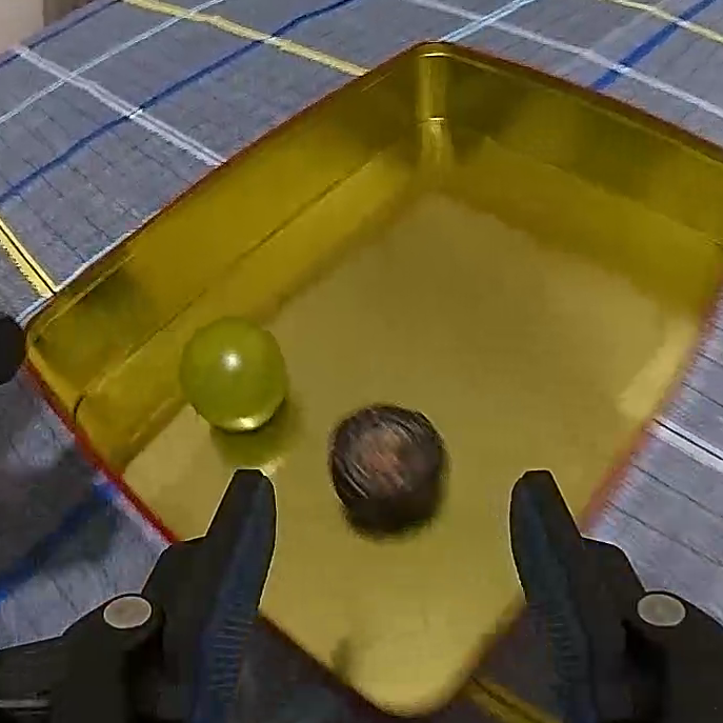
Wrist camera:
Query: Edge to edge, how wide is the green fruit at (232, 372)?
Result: Just about 3.6 centimetres.
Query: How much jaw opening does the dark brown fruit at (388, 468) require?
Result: About 3.5 centimetres across.
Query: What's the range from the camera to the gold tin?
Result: The gold tin sits about 25.7 centimetres away.
